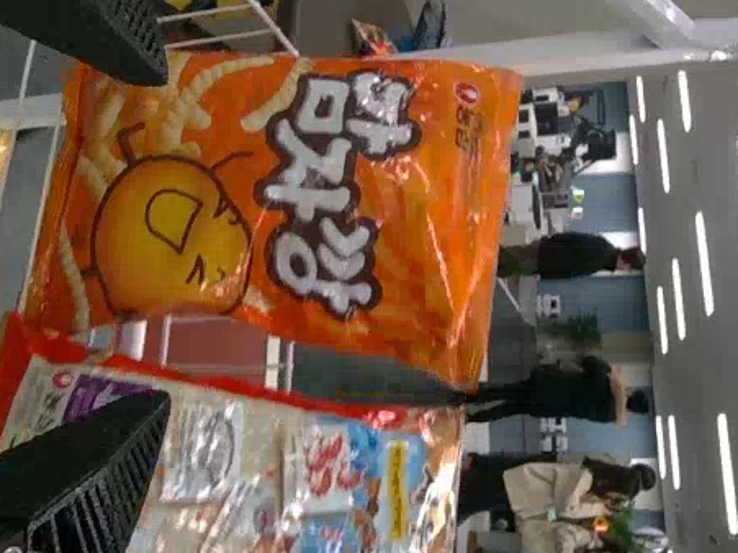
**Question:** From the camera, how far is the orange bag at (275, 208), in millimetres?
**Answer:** 286 mm.

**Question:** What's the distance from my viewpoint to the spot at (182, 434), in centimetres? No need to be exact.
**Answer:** 27 cm.

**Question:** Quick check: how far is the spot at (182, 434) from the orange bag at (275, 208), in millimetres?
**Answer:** 101 mm.

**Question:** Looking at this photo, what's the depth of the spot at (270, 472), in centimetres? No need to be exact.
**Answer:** 28 cm.

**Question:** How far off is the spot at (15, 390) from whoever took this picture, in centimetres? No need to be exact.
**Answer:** 27 cm.

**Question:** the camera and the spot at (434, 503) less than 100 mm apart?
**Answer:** No.

